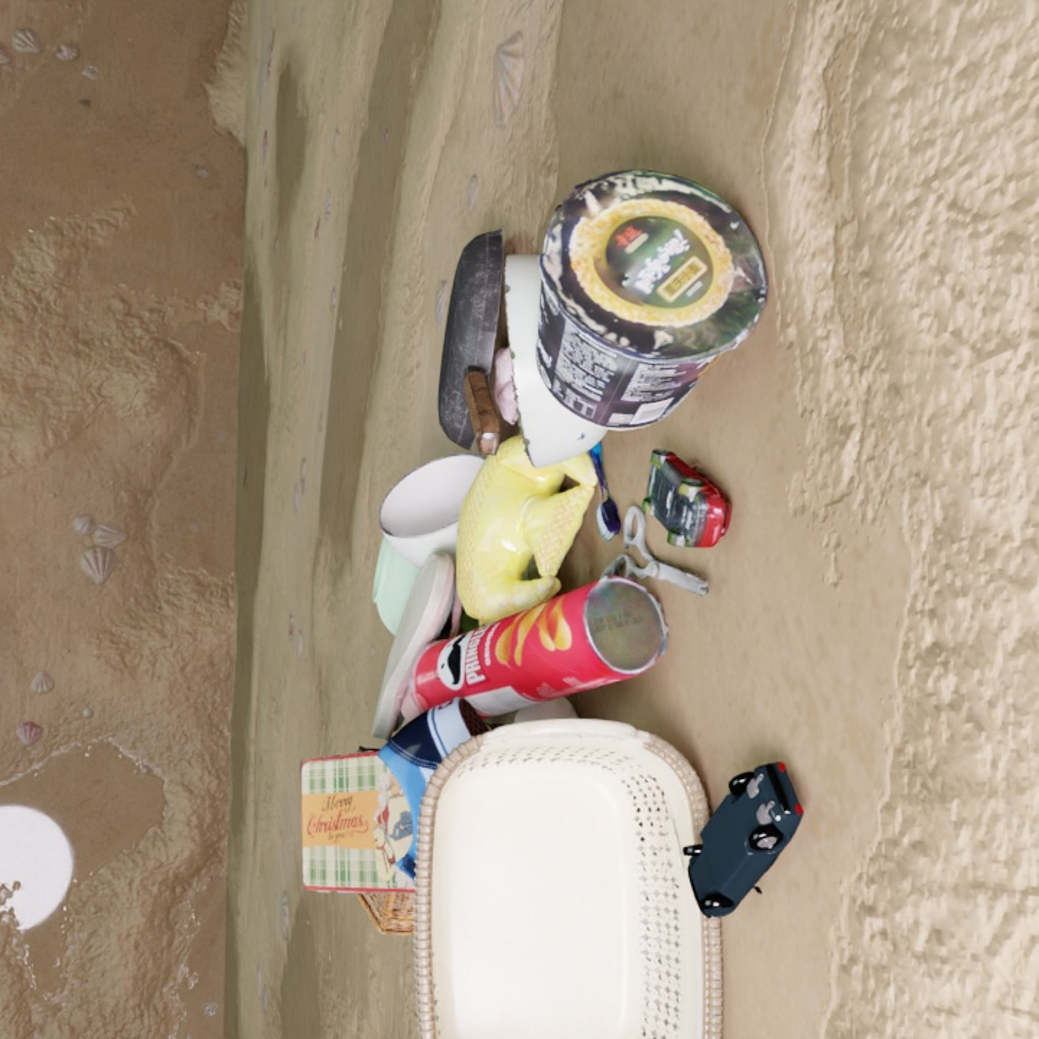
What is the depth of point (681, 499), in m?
0.81
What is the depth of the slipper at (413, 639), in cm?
117.9
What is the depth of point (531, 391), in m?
0.91
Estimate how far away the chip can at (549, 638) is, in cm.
95.6
